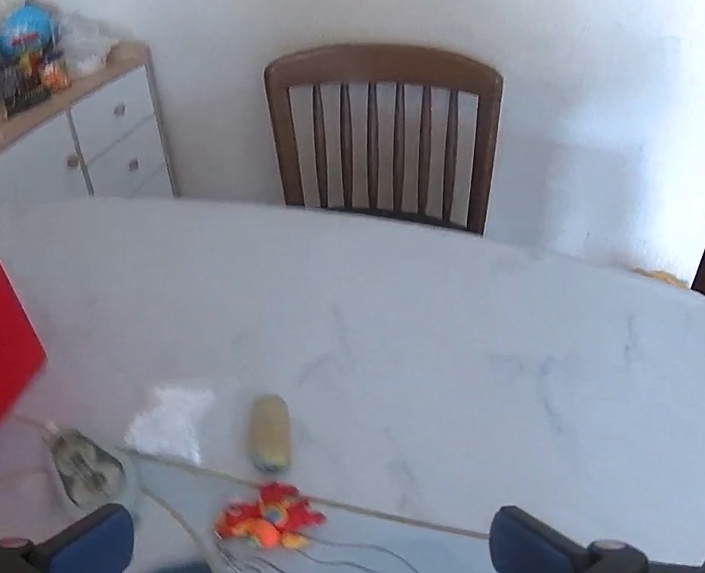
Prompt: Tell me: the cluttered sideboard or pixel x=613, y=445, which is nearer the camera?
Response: Pixel x=613, y=445.

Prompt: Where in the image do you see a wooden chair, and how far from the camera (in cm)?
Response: x=384, y=131, 111.9 cm

